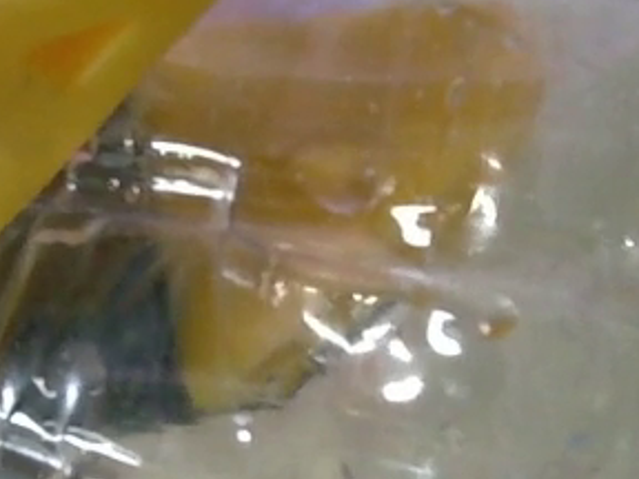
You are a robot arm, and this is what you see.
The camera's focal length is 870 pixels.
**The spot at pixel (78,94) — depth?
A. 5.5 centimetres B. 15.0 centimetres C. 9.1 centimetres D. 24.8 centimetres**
A

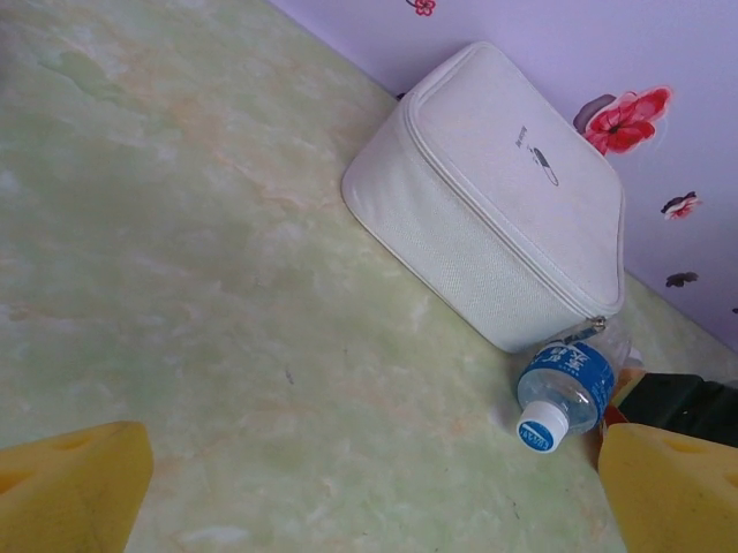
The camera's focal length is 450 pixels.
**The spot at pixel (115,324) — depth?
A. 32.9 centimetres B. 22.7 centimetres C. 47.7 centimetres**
B

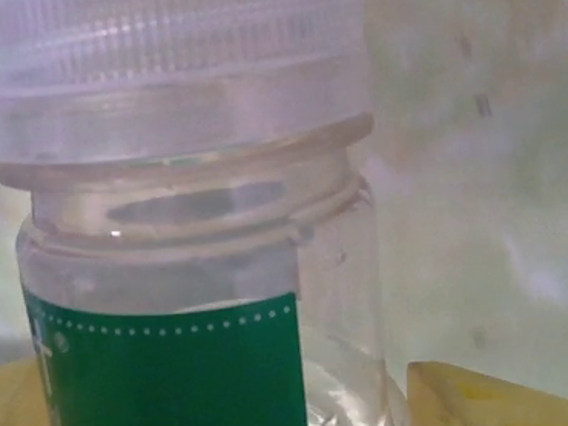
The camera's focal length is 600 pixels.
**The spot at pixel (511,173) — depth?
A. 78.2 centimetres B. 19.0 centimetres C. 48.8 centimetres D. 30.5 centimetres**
B

